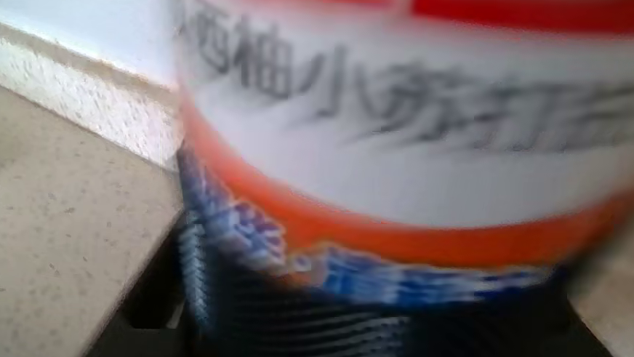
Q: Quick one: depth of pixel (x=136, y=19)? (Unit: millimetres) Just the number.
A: 221
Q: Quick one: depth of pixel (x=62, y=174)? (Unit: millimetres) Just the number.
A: 244
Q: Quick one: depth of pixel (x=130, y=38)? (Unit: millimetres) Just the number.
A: 231
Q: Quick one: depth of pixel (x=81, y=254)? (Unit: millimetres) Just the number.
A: 202
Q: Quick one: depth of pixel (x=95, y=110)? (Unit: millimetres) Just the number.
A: 265
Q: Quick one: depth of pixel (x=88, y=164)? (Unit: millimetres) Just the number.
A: 250
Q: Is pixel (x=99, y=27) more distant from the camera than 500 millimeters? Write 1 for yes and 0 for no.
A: 0
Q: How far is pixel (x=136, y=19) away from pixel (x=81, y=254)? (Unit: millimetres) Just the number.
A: 111
